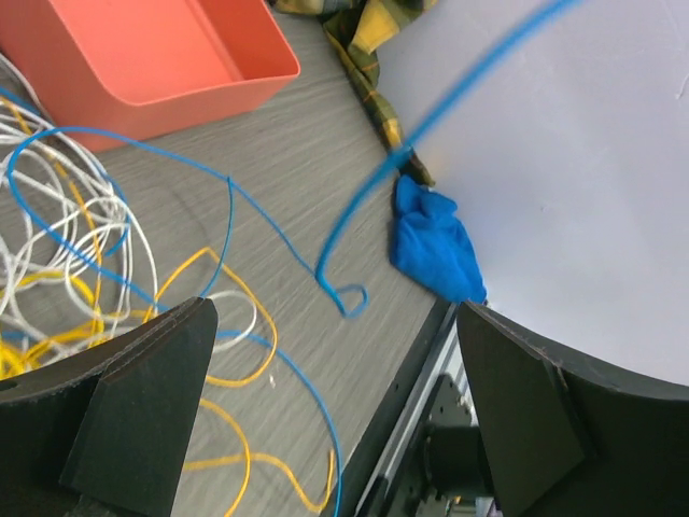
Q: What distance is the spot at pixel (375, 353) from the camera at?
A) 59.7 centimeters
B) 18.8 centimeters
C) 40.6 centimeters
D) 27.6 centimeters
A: C)
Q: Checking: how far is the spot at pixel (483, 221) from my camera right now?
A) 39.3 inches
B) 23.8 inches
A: B)
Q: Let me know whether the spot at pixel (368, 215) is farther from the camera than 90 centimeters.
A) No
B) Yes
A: A)
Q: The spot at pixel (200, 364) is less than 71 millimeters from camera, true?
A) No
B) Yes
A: A)
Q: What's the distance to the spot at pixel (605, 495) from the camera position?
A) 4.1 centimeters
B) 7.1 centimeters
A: B)
